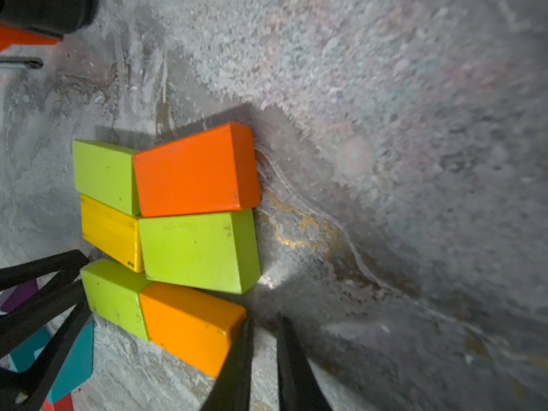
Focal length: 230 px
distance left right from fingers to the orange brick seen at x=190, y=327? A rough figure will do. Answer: 3 centimeters left
